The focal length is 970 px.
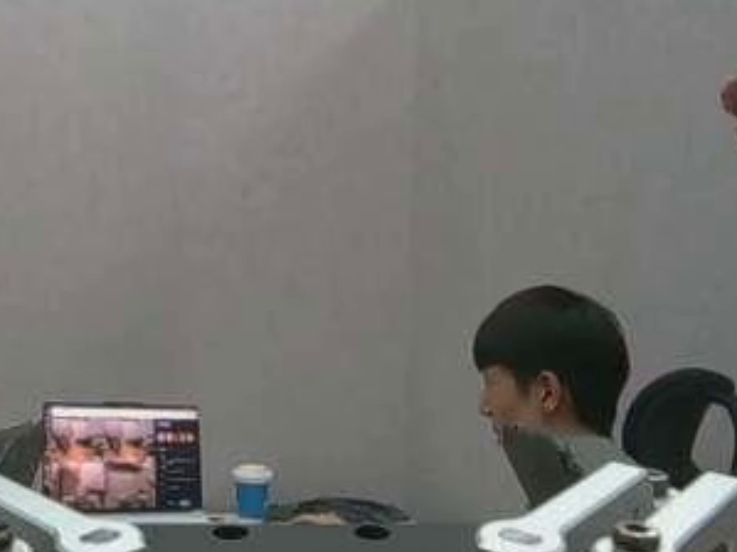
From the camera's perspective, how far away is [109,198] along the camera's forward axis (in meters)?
2.254

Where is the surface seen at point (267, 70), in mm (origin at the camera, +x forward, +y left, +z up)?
(2450, 261, 532)

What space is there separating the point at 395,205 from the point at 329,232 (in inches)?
8.14

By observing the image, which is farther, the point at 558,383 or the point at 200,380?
the point at 200,380

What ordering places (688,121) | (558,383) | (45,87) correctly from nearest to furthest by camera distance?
(558,383) → (688,121) → (45,87)

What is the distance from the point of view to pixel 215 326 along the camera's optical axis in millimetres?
2348

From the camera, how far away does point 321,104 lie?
251.0 cm

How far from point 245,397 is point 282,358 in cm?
13.5

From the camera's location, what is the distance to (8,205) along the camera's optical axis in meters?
2.149

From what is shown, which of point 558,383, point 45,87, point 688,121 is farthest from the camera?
point 45,87

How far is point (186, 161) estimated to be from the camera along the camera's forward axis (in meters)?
2.342

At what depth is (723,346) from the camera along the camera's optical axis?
5.359 feet

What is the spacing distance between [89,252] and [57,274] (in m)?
0.092

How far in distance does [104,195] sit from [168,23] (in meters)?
0.471

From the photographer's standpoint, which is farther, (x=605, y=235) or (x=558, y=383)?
(x=605, y=235)

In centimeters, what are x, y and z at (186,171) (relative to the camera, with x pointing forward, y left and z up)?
(234.0, 45.1, 26.0)

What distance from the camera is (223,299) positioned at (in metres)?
2.361

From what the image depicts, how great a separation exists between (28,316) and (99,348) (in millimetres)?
183

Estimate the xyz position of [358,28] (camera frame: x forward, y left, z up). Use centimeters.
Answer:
(257.3, 3.0, 66.6)

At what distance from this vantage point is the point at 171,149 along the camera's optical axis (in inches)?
91.62

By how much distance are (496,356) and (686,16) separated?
0.732 metres

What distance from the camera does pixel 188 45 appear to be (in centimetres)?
236.3

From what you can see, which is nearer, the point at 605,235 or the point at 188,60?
the point at 605,235
